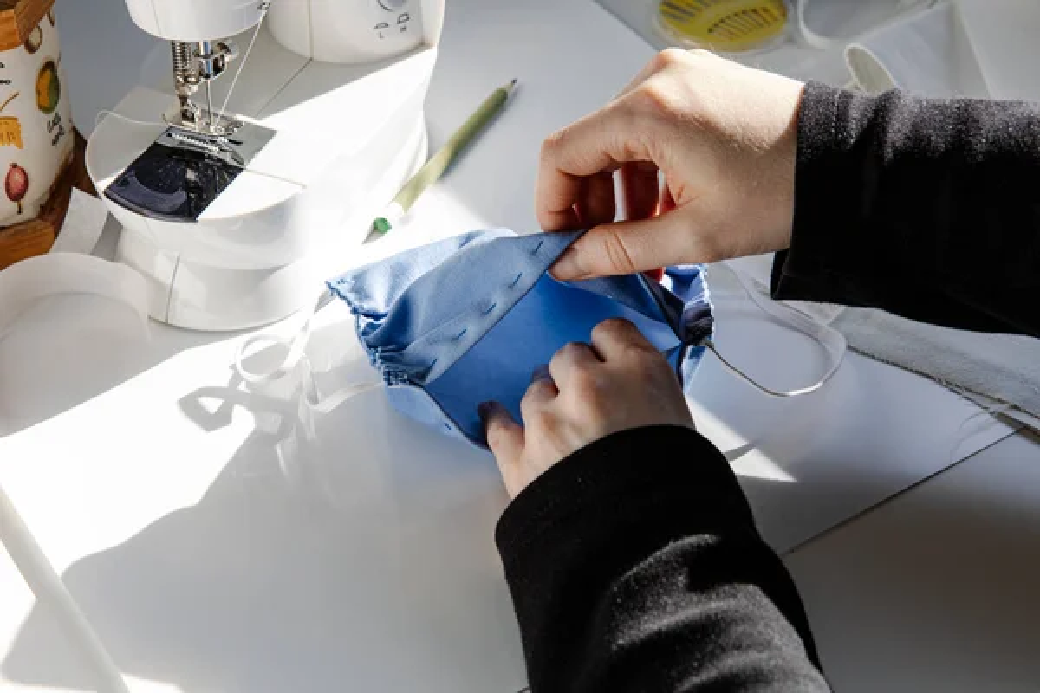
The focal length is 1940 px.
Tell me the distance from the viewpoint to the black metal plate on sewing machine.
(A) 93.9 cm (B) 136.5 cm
(A) 93.9 cm
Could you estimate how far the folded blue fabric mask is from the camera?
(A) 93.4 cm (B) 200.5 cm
(A) 93.4 cm
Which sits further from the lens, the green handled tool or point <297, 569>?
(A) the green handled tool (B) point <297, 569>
(A) the green handled tool
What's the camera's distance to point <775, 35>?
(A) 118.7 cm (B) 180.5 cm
(A) 118.7 cm
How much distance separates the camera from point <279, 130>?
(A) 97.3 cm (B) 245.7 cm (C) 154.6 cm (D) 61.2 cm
(A) 97.3 cm
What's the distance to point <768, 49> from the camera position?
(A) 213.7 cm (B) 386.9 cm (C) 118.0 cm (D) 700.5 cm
(C) 118.0 cm
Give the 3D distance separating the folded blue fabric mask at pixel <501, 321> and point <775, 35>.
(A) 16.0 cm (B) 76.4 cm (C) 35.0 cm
(C) 35.0 cm
